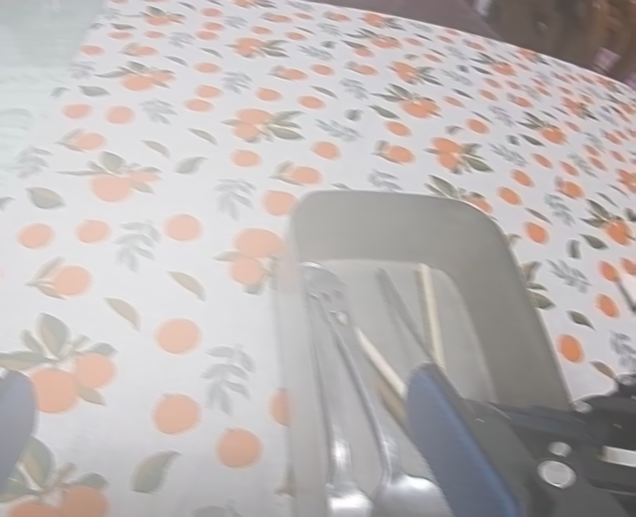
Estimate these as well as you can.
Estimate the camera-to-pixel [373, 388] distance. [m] 0.240
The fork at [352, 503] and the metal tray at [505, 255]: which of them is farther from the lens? metal tray
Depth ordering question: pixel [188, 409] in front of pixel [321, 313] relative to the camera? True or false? True.
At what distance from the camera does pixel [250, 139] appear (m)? 0.353
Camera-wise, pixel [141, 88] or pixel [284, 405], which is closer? pixel [284, 405]
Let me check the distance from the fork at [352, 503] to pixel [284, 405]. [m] 0.057
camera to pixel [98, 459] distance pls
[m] 0.186
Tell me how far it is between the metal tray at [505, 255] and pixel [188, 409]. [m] 0.180
